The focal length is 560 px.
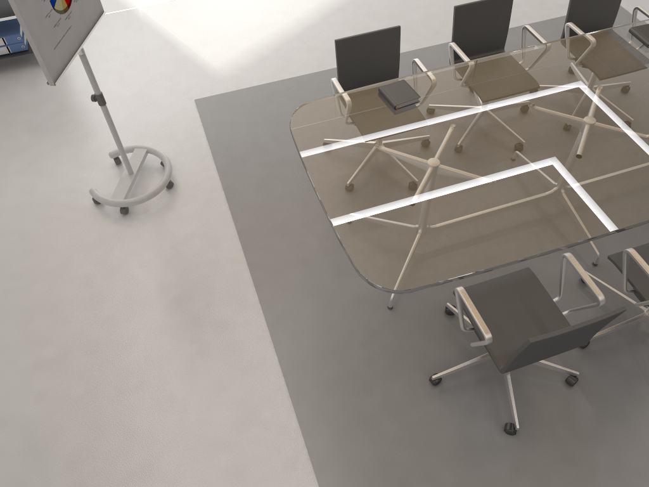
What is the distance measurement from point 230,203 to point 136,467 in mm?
1655

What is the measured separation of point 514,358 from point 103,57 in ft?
13.3

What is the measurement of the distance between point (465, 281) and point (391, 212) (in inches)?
34.3

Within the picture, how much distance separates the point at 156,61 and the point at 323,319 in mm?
2798

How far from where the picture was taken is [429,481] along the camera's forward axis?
2542 mm

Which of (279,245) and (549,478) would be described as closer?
(549,478)

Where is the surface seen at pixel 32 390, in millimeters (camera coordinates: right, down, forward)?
(-1485, 750, 2860)

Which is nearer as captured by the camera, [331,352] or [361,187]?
[361,187]

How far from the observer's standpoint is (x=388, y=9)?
16.4 ft

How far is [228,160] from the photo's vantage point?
3861 mm

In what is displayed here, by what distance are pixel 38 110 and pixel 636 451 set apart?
174 inches

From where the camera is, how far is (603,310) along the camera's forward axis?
3066 millimetres

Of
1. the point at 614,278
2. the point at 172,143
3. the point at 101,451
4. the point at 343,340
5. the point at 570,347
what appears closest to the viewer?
the point at 570,347

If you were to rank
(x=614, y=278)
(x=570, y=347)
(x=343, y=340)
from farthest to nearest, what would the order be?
1. (x=614, y=278)
2. (x=343, y=340)
3. (x=570, y=347)

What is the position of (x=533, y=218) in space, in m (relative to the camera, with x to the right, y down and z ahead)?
(0.94, -0.11, 2.54)

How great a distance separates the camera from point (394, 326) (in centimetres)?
304

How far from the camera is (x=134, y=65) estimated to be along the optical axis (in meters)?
4.58

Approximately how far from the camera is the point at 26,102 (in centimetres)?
431

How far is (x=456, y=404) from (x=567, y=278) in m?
1.04

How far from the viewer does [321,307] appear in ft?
10.2

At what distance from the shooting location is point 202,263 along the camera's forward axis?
3.33 metres

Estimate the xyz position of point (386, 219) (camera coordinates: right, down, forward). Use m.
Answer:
(0.28, -0.11, 2.56)

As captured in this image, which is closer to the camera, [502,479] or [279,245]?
[502,479]
